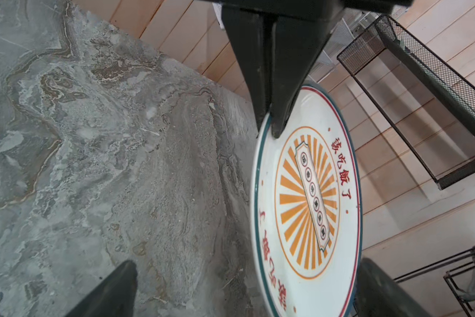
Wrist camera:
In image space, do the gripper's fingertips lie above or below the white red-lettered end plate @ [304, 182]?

The gripper's fingertips appear below the white red-lettered end plate @ [304, 182] in the shot.

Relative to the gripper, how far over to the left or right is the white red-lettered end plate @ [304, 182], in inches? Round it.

2 in right, roughly.

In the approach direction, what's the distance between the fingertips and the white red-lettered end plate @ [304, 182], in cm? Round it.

10 cm along the approach axis.

